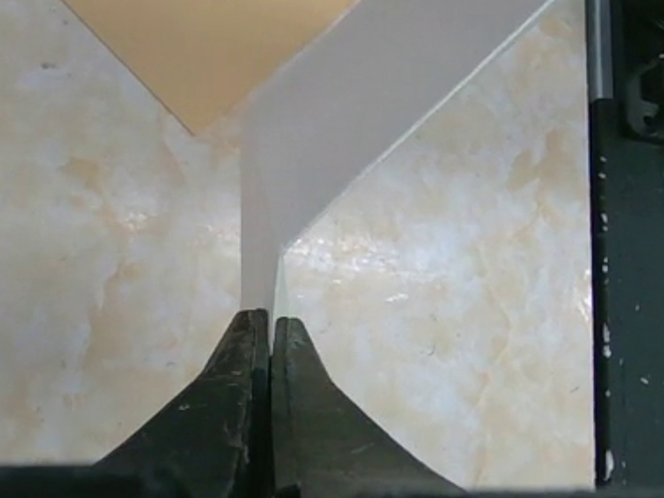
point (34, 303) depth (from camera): 33.4 centimetres
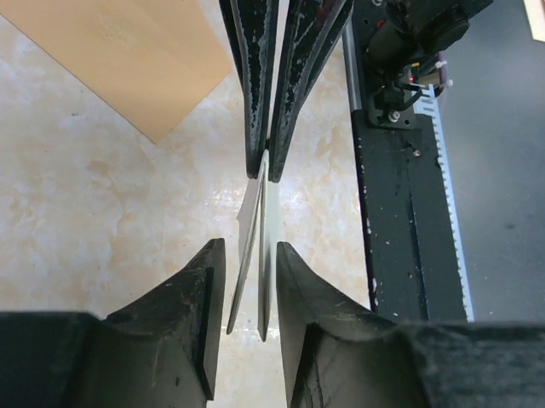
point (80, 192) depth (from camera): 31.9 centimetres
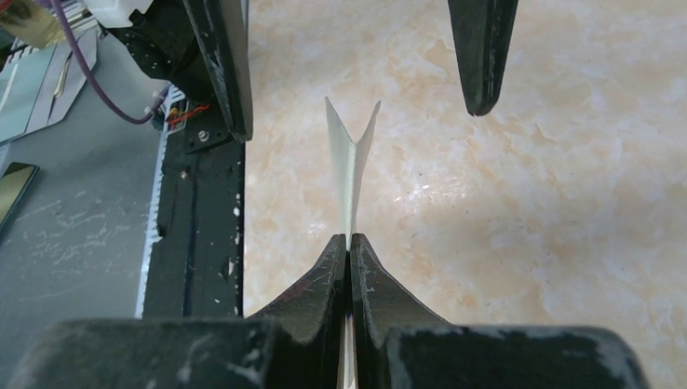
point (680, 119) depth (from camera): 30.3 centimetres
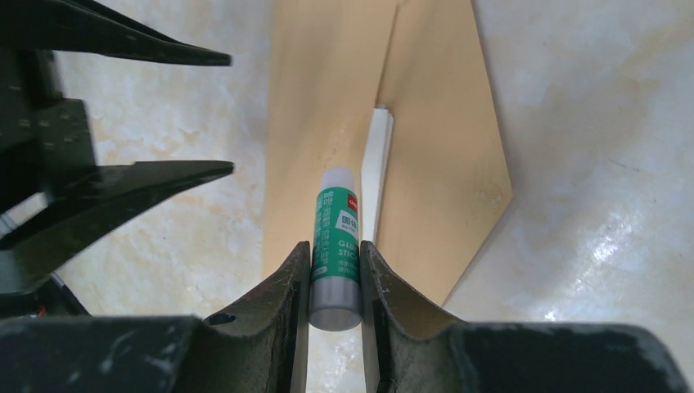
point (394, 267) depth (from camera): 22.4 centimetres
